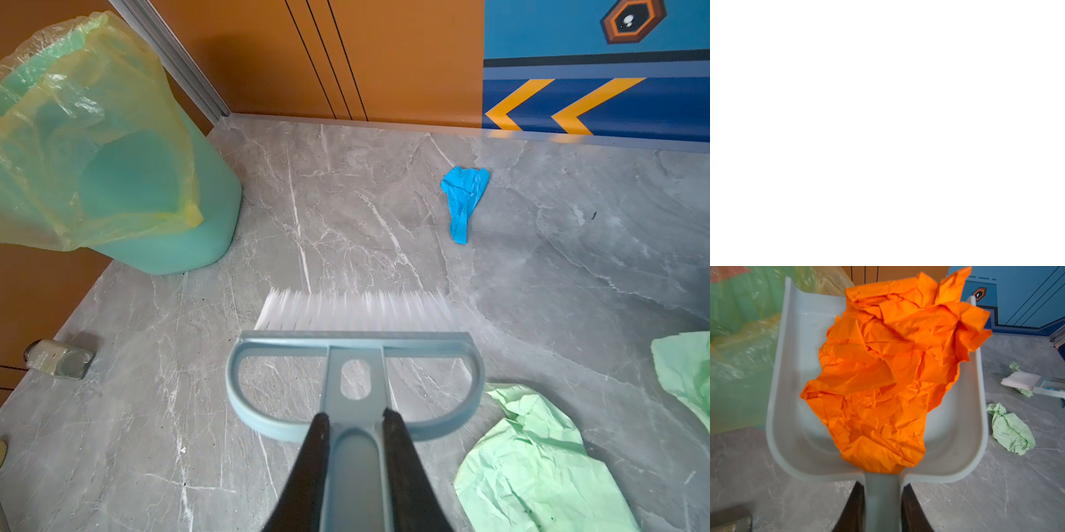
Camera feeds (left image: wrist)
What is the longest dimension of the small jar @ x=58, y=359? No need to be exact.

My estimate is 105 millimetres.

Need depth of the yellowish plastic liner @ x=79, y=138 from the camera. No need to be exact.

Around 253 millimetres.

What is the distance between the grey-blue brush @ x=356, y=340 and the yellowish plastic liner @ x=79, y=138, measured point to point? No need to be exact.

That's roughly 298 millimetres.

Can you tell me which is farther away, the small jar @ x=58, y=359 or the grey-blue brush @ x=356, y=340?

The more distant is the small jar.

How far are the blue scrap @ x=463, y=198 and the small jar @ x=58, y=359 from each other? No need to be exact.

Approximately 616 millimetres.

